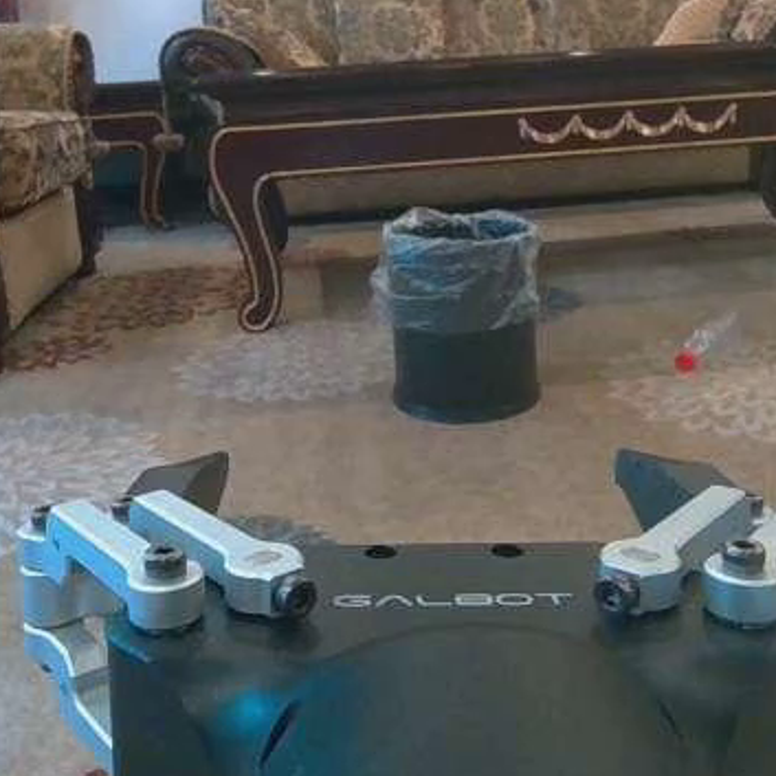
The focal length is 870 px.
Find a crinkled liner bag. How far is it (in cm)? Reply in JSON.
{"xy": [456, 271], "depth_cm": 120.6}
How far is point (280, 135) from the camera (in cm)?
169.4
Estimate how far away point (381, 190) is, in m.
2.85
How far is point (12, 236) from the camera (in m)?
1.74
